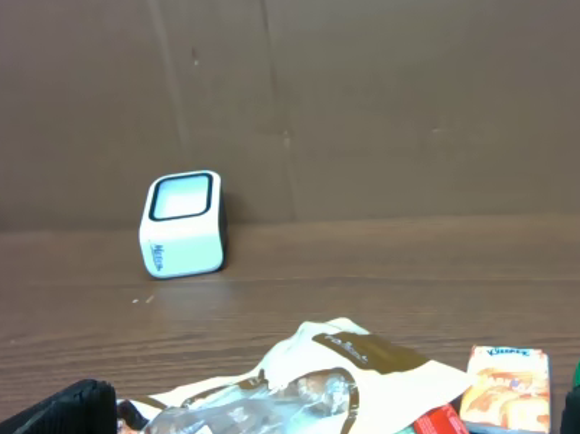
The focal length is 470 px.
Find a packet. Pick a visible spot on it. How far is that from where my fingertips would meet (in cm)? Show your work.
Where the fingertips would meet: at (339, 406), depth ≈ 9.5 cm
Packet: at (507, 397), depth ≈ 29.5 cm
Forward = object depth − fingertip depth = 29.5 − 9.5 = 20.0 cm
Right of the fingertips ≈ 10.6 cm
Down from the fingertips ≈ 6.8 cm
Total distance = √(forward² + right² + down²) = √(20.0² + 10.6² + 6.8²) = 23.6 cm
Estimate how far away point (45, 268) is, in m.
0.597
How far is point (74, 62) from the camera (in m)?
0.610
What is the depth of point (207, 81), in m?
0.594
